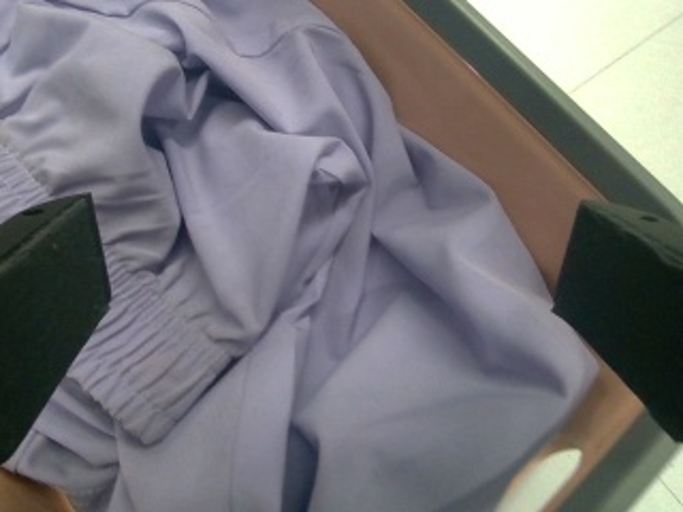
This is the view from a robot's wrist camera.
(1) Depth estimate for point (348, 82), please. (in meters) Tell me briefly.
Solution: I'd estimate 0.164m.
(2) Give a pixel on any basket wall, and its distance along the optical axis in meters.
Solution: (477, 137), 0.152m
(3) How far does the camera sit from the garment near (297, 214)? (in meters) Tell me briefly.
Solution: I'd estimate 0.146m.
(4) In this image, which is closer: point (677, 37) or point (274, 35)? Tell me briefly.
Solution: Looks like point (274, 35).
